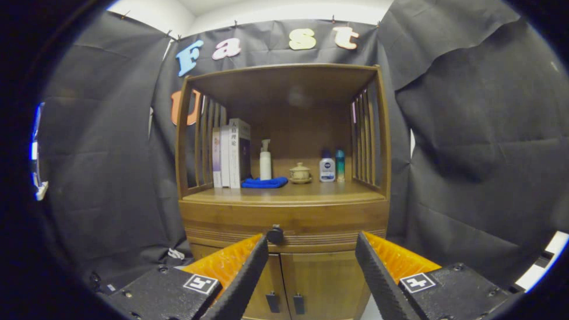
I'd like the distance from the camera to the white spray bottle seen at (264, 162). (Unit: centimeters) The white spray bottle seen at (264, 162) sits about 74.1 centimeters away.
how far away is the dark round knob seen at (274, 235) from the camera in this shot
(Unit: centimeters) The camera is 39.2 centimeters from the dark round knob seen at (274, 235).
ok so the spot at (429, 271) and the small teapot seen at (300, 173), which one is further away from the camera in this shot the small teapot seen at (300, 173)
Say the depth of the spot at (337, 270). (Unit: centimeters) Roughly 40.0 centimeters.
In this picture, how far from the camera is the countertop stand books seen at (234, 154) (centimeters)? I'd say 63.7 centimeters.
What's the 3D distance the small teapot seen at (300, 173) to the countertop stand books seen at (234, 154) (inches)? Roughly 10.0 inches in a straight line.
